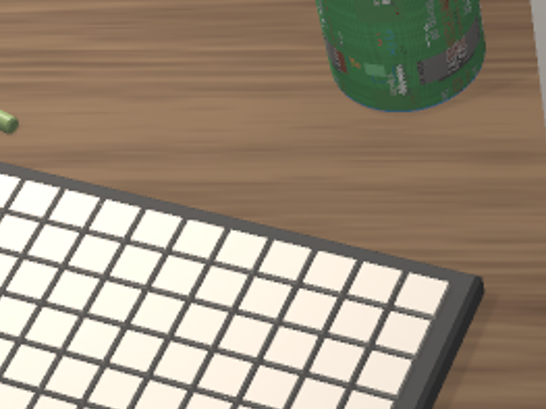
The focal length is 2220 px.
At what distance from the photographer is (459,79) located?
0.923 meters

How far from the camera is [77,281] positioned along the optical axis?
0.881m

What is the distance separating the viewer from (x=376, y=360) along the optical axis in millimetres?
832

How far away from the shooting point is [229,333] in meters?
0.852

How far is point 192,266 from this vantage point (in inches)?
34.48
